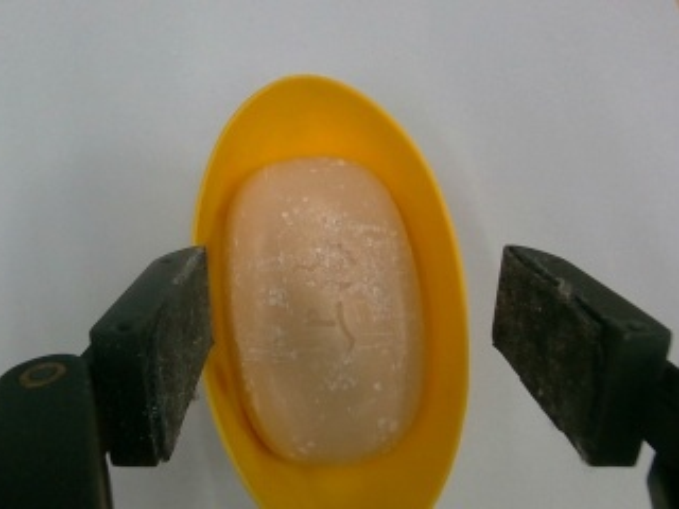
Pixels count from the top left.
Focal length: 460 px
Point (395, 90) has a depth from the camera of 19 cm.
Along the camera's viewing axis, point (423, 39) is 20 cm out.
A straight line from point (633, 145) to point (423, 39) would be 10 cm long.
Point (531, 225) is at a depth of 19 cm.
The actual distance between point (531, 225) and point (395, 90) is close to 8 cm.
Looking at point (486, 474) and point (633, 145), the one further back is point (633, 145).
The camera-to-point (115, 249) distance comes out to 17 cm.
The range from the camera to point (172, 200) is 17 cm.
